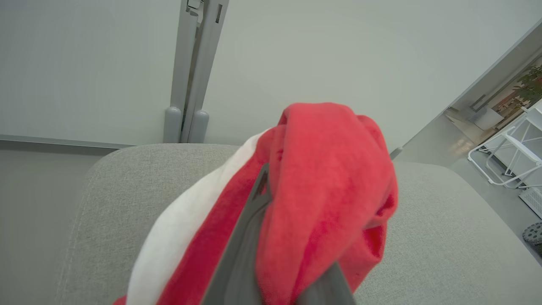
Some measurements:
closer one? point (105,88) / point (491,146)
point (105,88)
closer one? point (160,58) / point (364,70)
point (160,58)
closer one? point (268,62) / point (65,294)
point (65,294)
